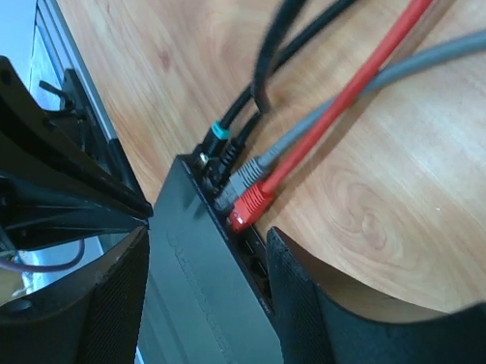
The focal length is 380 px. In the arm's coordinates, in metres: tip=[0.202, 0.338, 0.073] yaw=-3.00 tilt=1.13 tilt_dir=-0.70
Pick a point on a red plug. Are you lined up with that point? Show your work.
Red plug: at (249, 205)
Going straight down, the gripper lands at: (312, 217)
Gap right in the image ≈ -0.029 m
Gap up in the image ≈ 0.004 m
Image right, in the arm's axes = (cos(yaw), sin(yaw)) = (cos(-3.00), sin(-3.00)) = (-0.990, -0.141)
Image up, in the arm's axes = (-sin(yaw), cos(yaw)) = (0.141, -0.990)
Move = gap right * image right + gap up * image up = -0.029 * (-0.990, -0.141) + 0.004 * (0.141, -0.990) = (0.029, 0.000) m
New position = tip + move = (0.202, 0.338) + (0.029, 0.000) = (0.231, 0.338) m
Distance to move = sqrt(0.029^2 + 0.000^2) = 0.029 m
Lined up (within 0.02 m)? 0.029 >= 0.02, so no
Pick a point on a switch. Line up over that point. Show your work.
Switch: at (206, 342)
Going straight down, the gripper lands at: (312, 217)
Gap right in the image ≈ -0.061 m
Gap up in the image ≈ -0.086 m
Image right, in the arm's axes = (cos(yaw), sin(yaw)) = (cos(-3.00), sin(-3.00)) = (-0.990, -0.141)
Image up, in the arm's axes = (-sin(yaw), cos(yaw)) = (0.141, -0.990)
Move = gap right * image right + gap up * image up = -0.061 * (-0.990, -0.141) + (-0.086) * (0.141, -0.990) = (0.048, 0.094) m
New position = tip + move = (0.202, 0.338) + (0.048, 0.094) = (0.250, 0.432) m
Distance to move = sqrt(0.048^2 + 0.094^2) = 0.106 m
Lined up to begin with (within 0.02 m)? 0.106 >= 0.02, so no
